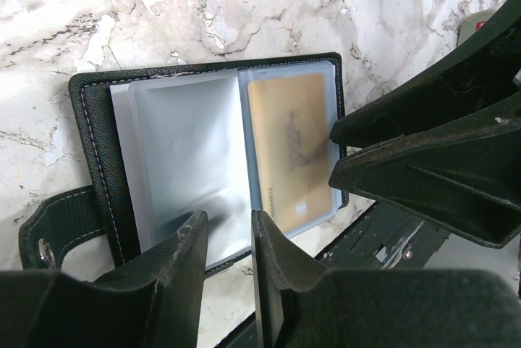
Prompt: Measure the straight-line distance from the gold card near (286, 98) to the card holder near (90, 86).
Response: Straight line: 9.5 cm.

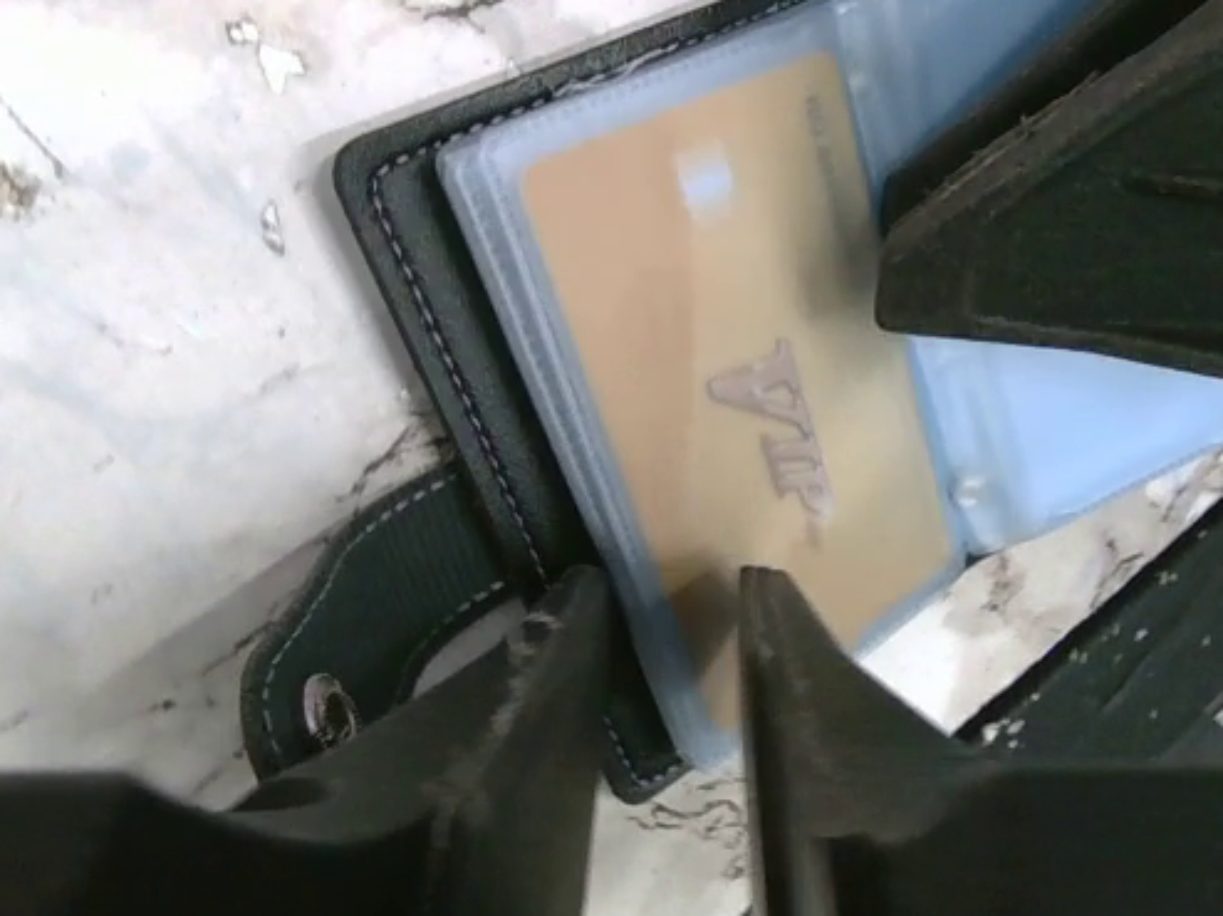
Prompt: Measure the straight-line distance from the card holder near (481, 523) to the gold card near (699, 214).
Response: Straight line: 5.0 cm.

